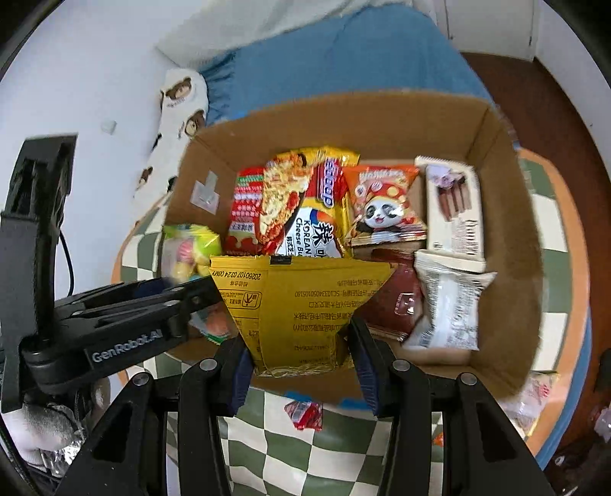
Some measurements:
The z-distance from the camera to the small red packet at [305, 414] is nine inches.
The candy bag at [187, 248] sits six inches from the camera.
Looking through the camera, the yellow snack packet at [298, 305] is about four inches away.
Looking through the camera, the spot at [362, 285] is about four inches away.
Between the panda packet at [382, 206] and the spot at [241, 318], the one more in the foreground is the spot at [241, 318].
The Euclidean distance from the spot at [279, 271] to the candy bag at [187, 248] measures three inches.
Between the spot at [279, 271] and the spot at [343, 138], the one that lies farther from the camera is the spot at [343, 138].
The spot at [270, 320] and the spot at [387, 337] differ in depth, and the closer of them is the spot at [270, 320].
